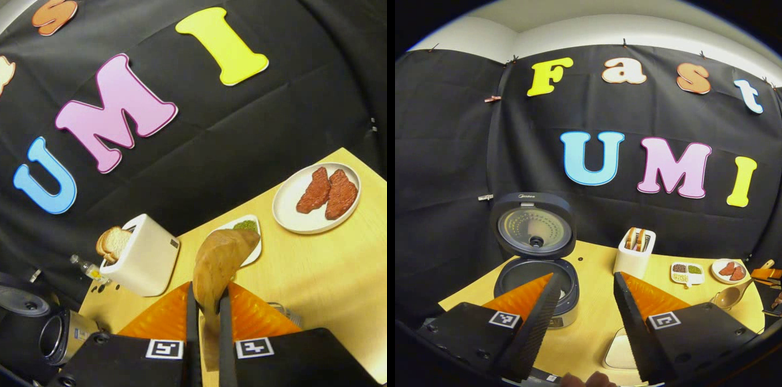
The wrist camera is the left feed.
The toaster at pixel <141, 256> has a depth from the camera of 0.52m.
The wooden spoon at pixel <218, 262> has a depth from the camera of 0.11m.
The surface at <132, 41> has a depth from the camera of 0.47m.
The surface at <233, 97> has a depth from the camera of 0.56m.
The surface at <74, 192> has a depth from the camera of 0.76m.
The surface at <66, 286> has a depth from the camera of 0.94m.
